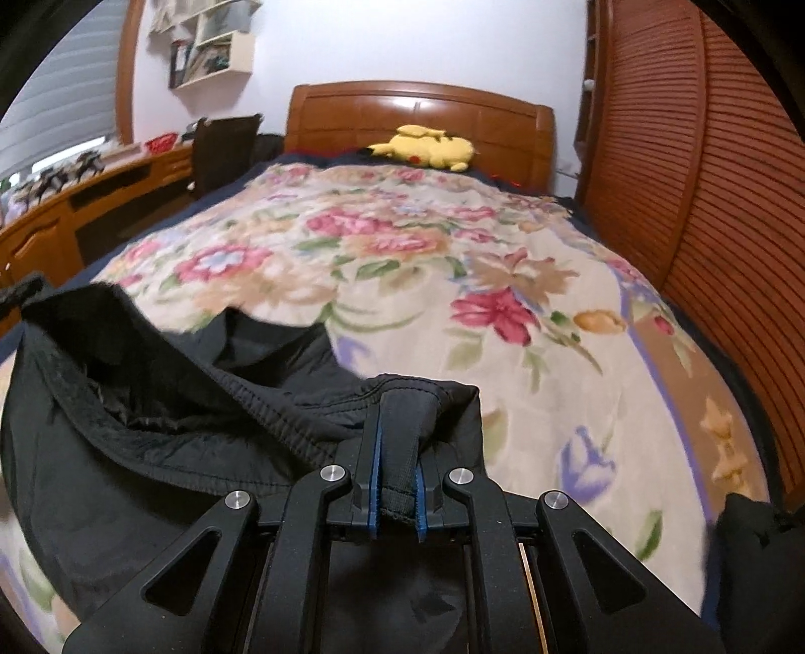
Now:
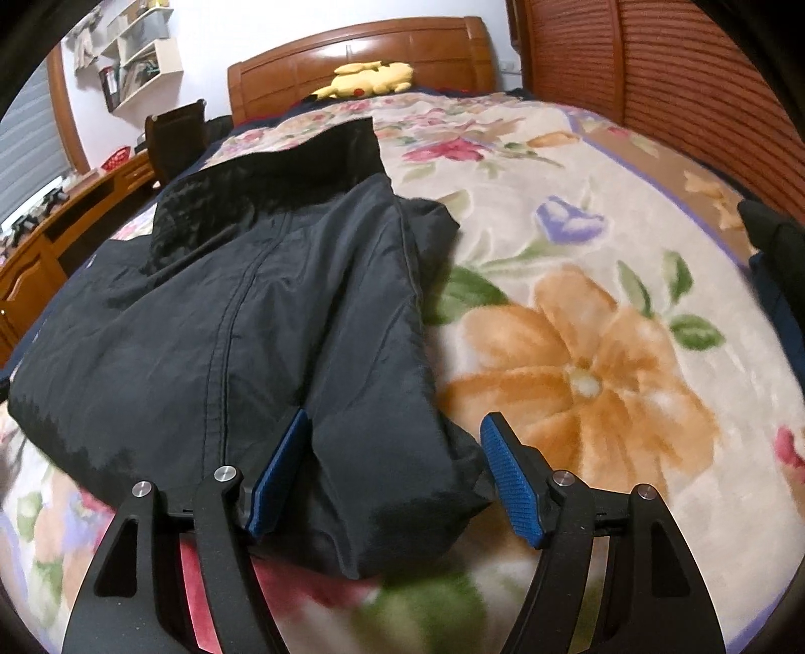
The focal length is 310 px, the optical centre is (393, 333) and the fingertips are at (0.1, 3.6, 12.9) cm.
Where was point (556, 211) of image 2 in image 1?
[577, 454]
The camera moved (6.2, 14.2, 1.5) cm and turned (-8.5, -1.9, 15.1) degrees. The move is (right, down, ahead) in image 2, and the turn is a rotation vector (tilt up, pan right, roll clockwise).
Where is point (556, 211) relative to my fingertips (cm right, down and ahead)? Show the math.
Match in image 1: (577, 454)
Lens distortion: too large to triangulate
Estimated depth ≈ 24.2 cm
Right of the camera ≈ 15.0 cm
Down from the camera ≈ -11.2 cm
From the fingertips = (right, down, depth) − fingertips = (15.0, -11.2, 24.2) − (0.1, 3.6, 12.9) = (14.9, -14.8, 11.3) cm
Between the fingers? no
